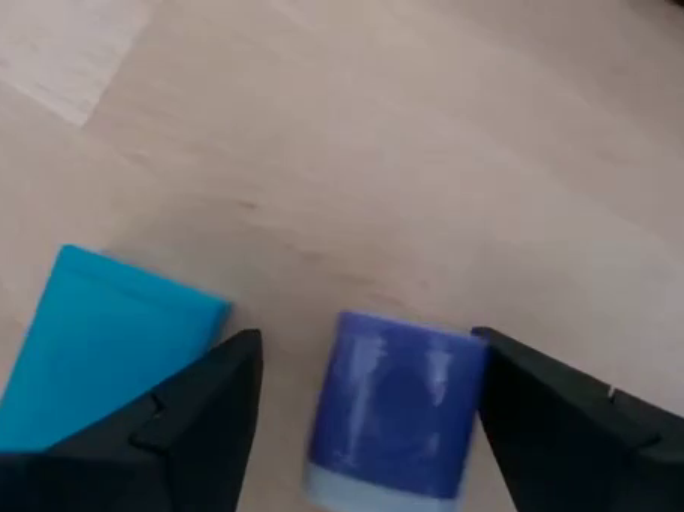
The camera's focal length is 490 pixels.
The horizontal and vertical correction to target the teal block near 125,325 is 0.049 metres left and 0.013 metres up.
